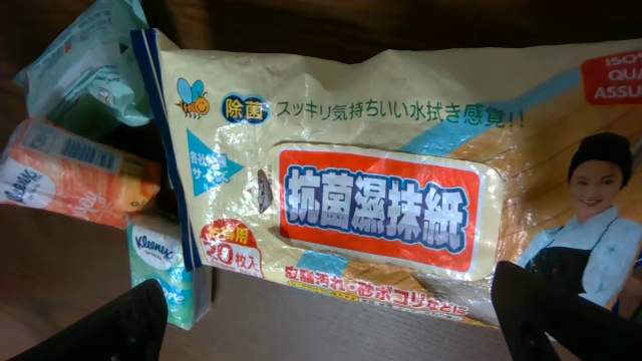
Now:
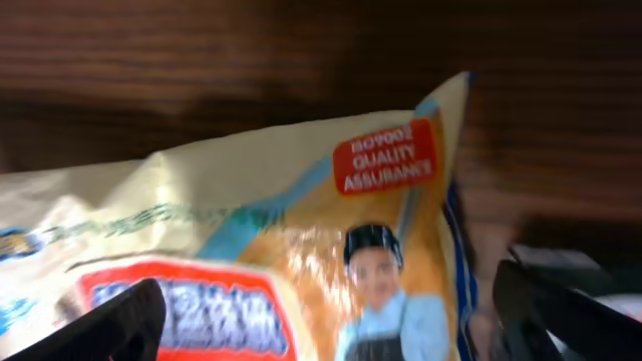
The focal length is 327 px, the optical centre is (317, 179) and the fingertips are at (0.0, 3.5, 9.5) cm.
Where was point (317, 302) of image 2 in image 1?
[521, 204]
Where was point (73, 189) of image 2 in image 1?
[308, 72]
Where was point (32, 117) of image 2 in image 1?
[246, 15]
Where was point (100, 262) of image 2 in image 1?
[305, 142]
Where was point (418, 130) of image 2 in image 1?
out of view
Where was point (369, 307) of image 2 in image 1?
[574, 218]
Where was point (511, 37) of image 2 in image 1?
out of view
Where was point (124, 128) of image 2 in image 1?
[329, 35]
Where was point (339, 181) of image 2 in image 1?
[589, 90]
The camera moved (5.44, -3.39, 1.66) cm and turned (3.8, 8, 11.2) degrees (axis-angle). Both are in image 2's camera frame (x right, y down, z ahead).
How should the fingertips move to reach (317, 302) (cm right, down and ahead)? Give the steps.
Match in image 1: (521, 204)
Lens distortion: small
With the camera's turn undone = (521, 204) rotated by (-3.8, -8, -11.2) degrees = (466, 190)
Disparity in x = 466 - 317 = 149 px
Pixels from centre = 466 - 317 = 149 px
Depth = (focal length · move right - pixels from centre · move ahead) / disparity = (327 · 5.44 - 149 · 1.66) / 149 = (1778.88 - 247.34) / 149 = 1531.54 / 149 = 10.3 cm
Right of the camera = (x - centre x) · depth / focal length = (317 - 317) · 10.3 / 327 = 0.0 cm
Down from the camera = (y - centre y) · depth / focal length = (302 - 179) · 10.3 / 327 = 3.9 cm
Offset = (right, down, depth) - fingertips = (0.0, 3.9, 10.3) - (0.0, 3.5, 9.5) = (0.0, 0.4, 0.8) cm
Between the fingers? maybe
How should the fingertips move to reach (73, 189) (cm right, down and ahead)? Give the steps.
Match in image 1: (308, 72)
Lens distortion: small
With the camera's turn undone = (308, 72) rotated by (-3.8, -8, -11.2) degrees = (244, 102)
Disparity in x = 244 - 73 = 171 px
Pixels from centre = 244 - 317 = -73 px
Depth = (focal length · move right - pixels from centre · move ahead) / disparity = (327 · 5.44 - (-73) · 1.66) / 171 = (1778.88 - (-121.18)) / 171 = 1900.06 / 171 = 11.1 cm
Right of the camera = (x - centre x) · depth / focal length = (73 - 317) · 11.1 / 327 = -8.3 cm
Down from the camera = (y - centre y) · depth / focal length = (189 - 179) · 11.1 / 327 = 0.3 cm
Offset = (right, down, depth) - fingertips = (-8.3, 0.3, 11.1) - (0.0, 3.5, 9.5) = (-8.3, -3.2, 1.6) cm
Between the fingers? no
